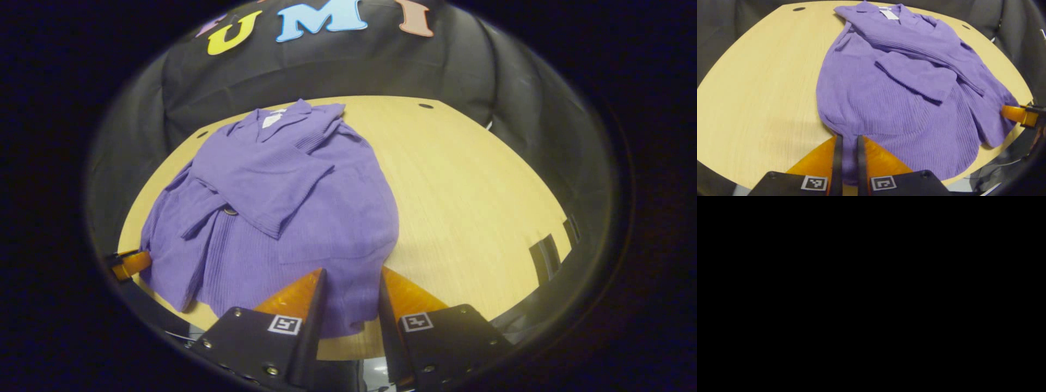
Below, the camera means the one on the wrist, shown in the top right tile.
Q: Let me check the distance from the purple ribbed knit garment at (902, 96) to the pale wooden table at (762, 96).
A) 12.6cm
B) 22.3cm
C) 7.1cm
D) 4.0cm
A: B
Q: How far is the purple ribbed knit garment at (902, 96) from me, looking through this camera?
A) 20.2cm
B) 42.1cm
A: A
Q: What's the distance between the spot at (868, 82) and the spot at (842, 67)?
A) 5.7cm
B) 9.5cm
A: A
